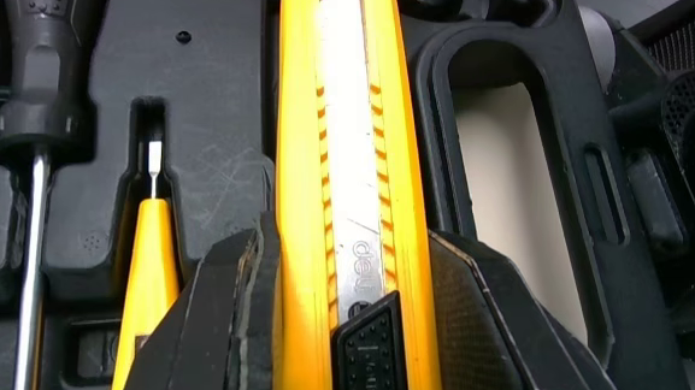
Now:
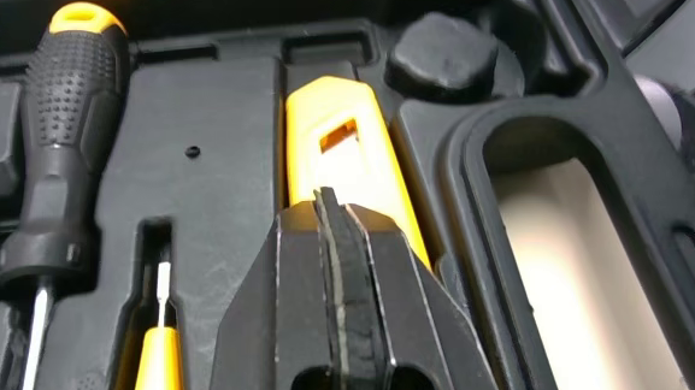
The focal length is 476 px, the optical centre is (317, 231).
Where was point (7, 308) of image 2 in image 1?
[7, 172]
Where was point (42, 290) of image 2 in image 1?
[39, 158]
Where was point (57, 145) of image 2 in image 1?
[45, 14]
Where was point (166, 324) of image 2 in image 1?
[158, 196]
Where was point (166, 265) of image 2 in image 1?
[157, 142]
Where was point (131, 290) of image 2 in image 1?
[128, 163]
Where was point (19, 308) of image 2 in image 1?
[18, 173]
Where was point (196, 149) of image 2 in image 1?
[187, 35]
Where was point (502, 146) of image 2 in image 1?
[464, 64]
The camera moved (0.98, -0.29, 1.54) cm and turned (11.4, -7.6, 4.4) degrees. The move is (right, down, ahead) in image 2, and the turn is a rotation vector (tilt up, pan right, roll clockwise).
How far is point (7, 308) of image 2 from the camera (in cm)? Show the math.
In image 1: (7, 172)
Lens distortion: small
Corrected for the turn = (7, 172) rotated by (-11.4, 7.6, -4.4) degrees = (90, 288)
Parallax in x = 90 − 7 = 83 px
Pixels from centre = 90 − 317 = -227 px
Depth = (focal length × move right − pixels from centre × move ahead) / parallax = (476 × 0.98 − (-227) × 1.54) / 83 = (466.48 − (-349.58)) / 83 = 816.06 / 83 = 9.8 cm
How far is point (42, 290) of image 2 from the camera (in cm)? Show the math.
In image 1: (39, 158)
Lens distortion: small
Corrected for the turn = (39, 158) rotated by (-11.4, 7.6, -4.4) degrees = (119, 273)
Parallax in x = 119 − 42 = 77 px
Pixels from centre = 119 − 317 = -198 px
Depth = (focal length × move right − pixels from centre × move ahead) / parallax = (476 × 0.98 − (-198) × 1.54) / 77 = (466.48 − (-304.92)) / 77 = 771.4 / 77 = 10.0 cm
